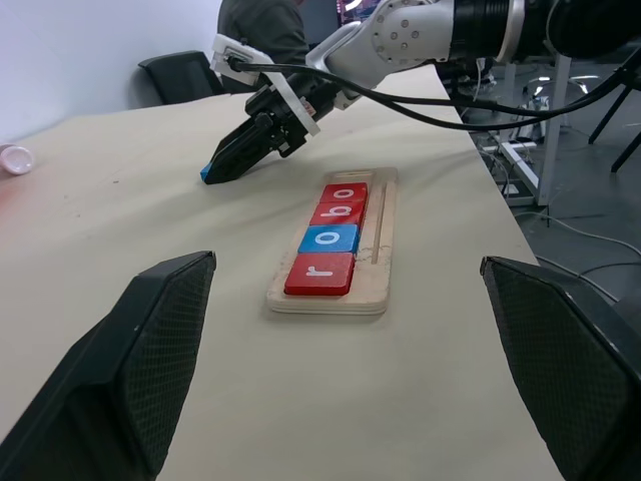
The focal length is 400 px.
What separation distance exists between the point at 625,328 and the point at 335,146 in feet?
1.138

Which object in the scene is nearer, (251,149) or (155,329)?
(155,329)

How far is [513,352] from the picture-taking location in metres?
0.087

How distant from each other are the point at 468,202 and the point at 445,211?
0.064ft

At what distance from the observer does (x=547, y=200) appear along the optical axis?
1.486m

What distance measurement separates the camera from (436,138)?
36.9 cm

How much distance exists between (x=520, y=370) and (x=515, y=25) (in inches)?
11.26

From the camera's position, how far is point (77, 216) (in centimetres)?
35.6

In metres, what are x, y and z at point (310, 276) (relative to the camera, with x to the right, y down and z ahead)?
(-0.004, 0.016, 0.203)

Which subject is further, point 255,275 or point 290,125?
point 290,125

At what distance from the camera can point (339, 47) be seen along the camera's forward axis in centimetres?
31.9

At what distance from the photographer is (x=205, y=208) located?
31.9 cm

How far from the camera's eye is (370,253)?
8.70 inches

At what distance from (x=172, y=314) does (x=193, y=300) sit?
1.3 cm

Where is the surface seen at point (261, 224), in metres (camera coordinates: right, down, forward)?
(-0.041, -0.015, 0.284)

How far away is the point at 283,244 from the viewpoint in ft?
0.849

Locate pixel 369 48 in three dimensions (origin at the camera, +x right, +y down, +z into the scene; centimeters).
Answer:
(4.0, -15.7, 30.8)

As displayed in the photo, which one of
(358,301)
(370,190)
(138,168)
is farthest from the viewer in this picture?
(138,168)

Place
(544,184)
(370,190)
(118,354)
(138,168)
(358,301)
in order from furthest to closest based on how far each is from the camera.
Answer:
(544,184) → (138,168) → (370,190) → (358,301) → (118,354)

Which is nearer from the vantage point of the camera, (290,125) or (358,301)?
(358,301)

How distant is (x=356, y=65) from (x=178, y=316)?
0.300 meters

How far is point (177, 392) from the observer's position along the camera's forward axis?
0.076 m

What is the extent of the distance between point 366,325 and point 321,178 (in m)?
0.175
